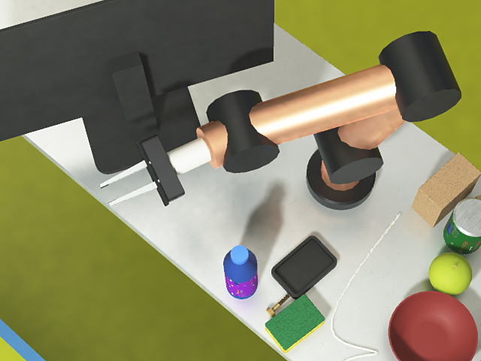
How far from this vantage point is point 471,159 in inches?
103.53

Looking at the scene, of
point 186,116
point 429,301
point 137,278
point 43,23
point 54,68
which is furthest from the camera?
point 137,278

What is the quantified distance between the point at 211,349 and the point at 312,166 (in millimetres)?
810

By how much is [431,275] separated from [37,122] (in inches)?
30.34

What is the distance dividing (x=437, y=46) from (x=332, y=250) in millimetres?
467

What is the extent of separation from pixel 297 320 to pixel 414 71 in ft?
1.656

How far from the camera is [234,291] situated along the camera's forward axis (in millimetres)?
1718

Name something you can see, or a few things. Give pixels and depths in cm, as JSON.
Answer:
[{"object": "can", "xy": [464, 227], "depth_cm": 168.3}, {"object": "bolt", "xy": [272, 310], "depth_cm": 172.8}]

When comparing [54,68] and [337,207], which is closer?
[54,68]

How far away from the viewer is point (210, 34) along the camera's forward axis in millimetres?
1660

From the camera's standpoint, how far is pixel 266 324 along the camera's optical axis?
1702 millimetres

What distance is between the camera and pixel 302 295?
5.644 feet

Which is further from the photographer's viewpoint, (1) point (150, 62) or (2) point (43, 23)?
(1) point (150, 62)

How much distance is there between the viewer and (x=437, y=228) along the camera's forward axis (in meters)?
1.800

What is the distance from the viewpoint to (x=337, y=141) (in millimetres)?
1646

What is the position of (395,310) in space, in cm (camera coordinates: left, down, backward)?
(-27.6, 23.1, -169.5)

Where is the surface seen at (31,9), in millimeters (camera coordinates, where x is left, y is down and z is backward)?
(439, -360, -2005)

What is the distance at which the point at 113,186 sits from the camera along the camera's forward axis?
184.8cm
